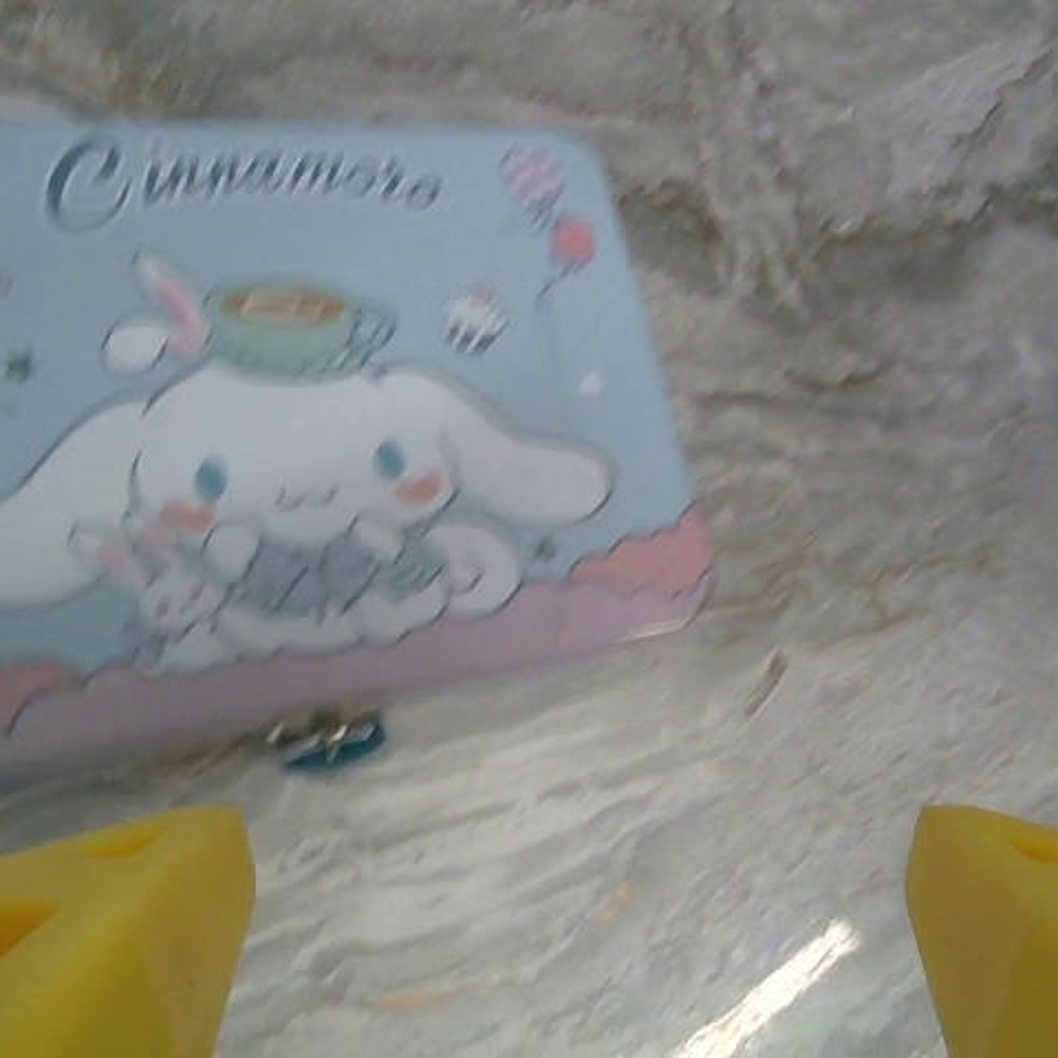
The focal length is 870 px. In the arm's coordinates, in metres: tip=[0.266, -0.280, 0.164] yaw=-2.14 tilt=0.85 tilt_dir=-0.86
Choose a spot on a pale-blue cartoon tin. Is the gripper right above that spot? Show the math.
Pale-blue cartoon tin: at (270, 419)
Spot straight below the gripper: (405, 855)
Offset right in the picture ≈ -0.041 m
Offset up in the picture ≈ 0.082 m
Picture right, in the arm's axes = (cos(yaw), sin(yaw)) = (cos(-2.14), sin(-2.14)) = (-0.539, -0.842)
Picture up, in the arm's axes = (-sin(yaw), cos(yaw)) = (0.842, -0.539)
Move = offset right × picture right + offset up × picture up = -0.041 × (-0.539, -0.842) + 0.082 × (0.842, -0.539) = (0.091, -0.010) m
Target = tip + move = (0.266, -0.280) + (0.091, -0.010) = (0.357, -0.290) m
Length of the move = √(0.091² + (-0.010)²) = 0.092 m
Lined up (within 0.02 m)? 0.092 ≥ 0.02, so no
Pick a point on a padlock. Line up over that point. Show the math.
Padlock: at (331, 743)
Spot straight below the gripper: (405, 855)
Offset right in the picture ≈ -0.021 m
Offset up in the picture ≈ 0.028 m
Picture right, in the arm's axes = (cos(yaw), sin(yaw)) = (cos(-2.14), sin(-2.14)) = (-0.539, -0.842)
Picture up, in the arm's axes = (-sin(yaw), cos(yaw)) = (0.842, -0.539)
Move = offset right × picture right + offset up × picture up = -0.021 × (-0.539, -0.842) + 0.028 × (0.842, -0.539) = (0.035, 0.003) m
Target = tip + move = (0.266, -0.280) + (0.035, 0.003) = (0.301, -0.277) m
Length of the move = √(0.035² + 0.003²) = 0.035 m
Lined up before moving (within 0.02 m)? 0.035 ≥ 0.02, so no
